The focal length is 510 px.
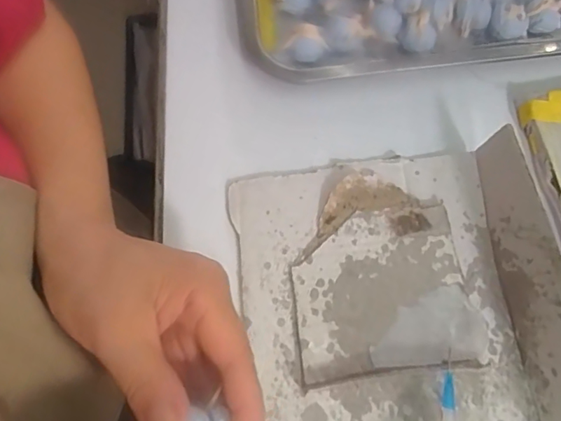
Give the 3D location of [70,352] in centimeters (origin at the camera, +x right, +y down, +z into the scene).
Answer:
(-9.5, 6.2, 25.2)

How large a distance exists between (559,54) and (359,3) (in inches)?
5.92

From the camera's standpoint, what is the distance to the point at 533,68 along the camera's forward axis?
0.349m

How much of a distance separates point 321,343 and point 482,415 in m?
0.093

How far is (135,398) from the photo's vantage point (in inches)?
8.68

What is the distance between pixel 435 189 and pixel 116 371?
0.696ft

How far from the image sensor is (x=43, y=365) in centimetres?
24.6

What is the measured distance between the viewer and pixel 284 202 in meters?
0.328

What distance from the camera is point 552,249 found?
0.269 m

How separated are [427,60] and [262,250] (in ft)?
0.575

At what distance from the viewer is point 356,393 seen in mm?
296

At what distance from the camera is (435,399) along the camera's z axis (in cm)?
29.4

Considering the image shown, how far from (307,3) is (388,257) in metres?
0.194

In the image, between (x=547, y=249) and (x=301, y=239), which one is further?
(x=301, y=239)

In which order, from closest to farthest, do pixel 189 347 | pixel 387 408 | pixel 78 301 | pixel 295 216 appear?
pixel 78 301, pixel 189 347, pixel 387 408, pixel 295 216

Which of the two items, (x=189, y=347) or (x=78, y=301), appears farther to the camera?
(x=189, y=347)

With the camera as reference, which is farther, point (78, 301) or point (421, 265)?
point (421, 265)

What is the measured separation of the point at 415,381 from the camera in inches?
11.66

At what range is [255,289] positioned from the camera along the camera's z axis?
0.313 meters

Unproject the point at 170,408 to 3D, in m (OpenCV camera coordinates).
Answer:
(-0.042, 0.075, 0.217)

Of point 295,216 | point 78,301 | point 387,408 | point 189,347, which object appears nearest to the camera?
point 78,301

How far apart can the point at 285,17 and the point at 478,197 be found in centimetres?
19.0

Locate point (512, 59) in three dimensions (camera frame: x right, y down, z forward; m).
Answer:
(0.167, -0.109, 0.342)
